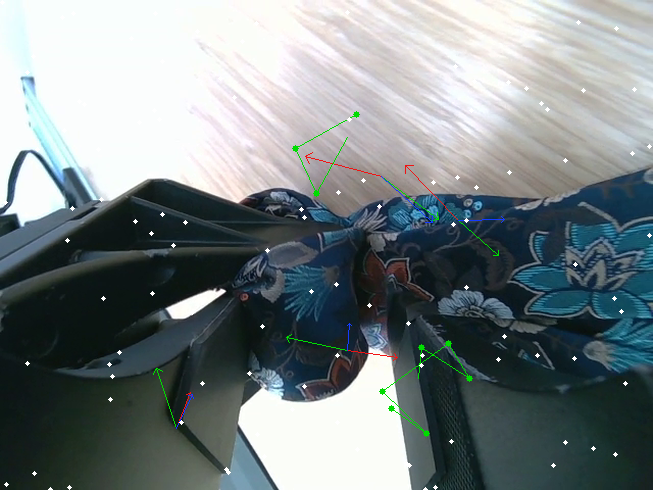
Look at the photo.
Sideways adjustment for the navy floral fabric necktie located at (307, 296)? 0.3 cm to the left.
